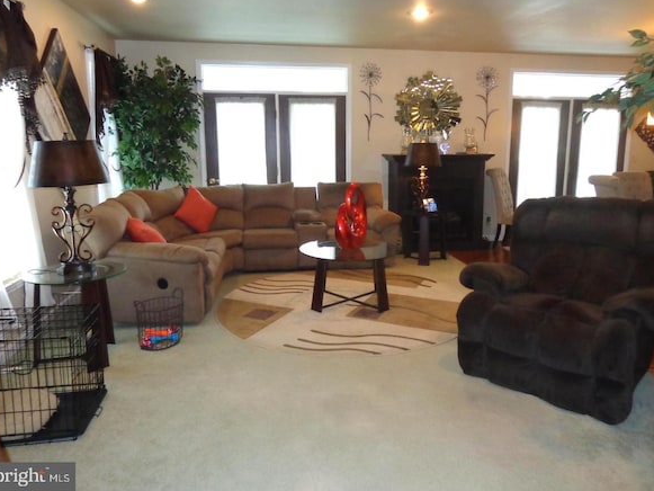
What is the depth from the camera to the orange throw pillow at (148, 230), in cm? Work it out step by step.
Edges: (125, 232), (163, 236)
Real size across the view ≈ 30.6 cm
Size in the image = sqrt((163 - 125)^2 + (236 - 232)^2) = 38 px
Focal length ≈ 470 px
Depth = focal length * real size / size in the image = 470 * 30.6 / 38 = 378.5 cm
